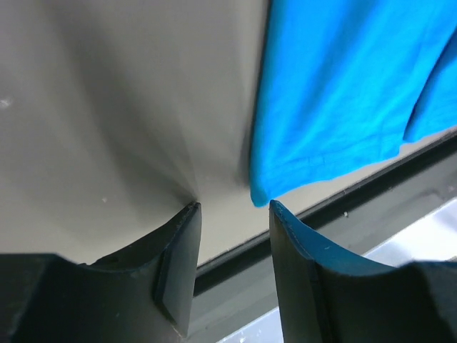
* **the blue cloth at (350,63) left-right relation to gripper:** right
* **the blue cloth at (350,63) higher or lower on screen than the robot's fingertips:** higher
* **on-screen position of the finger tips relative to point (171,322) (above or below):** above
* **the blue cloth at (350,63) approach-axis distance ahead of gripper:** 38mm
